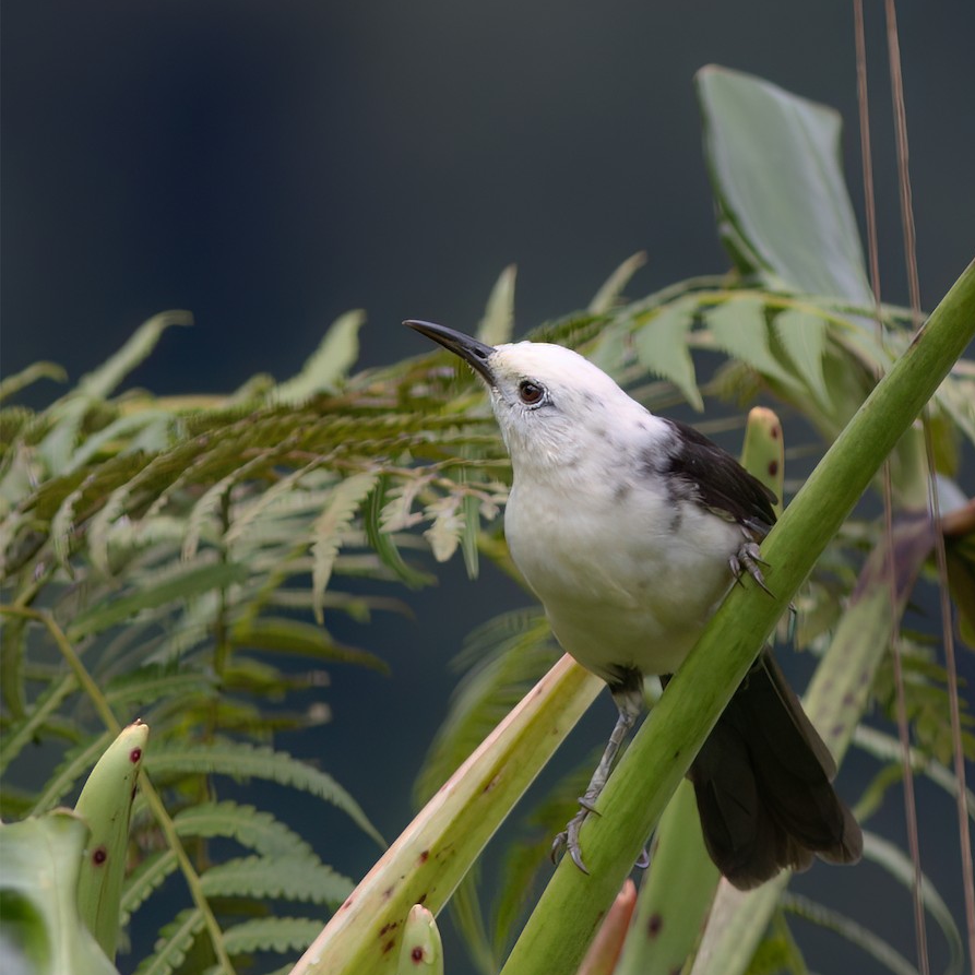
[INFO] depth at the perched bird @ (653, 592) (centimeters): 46.5
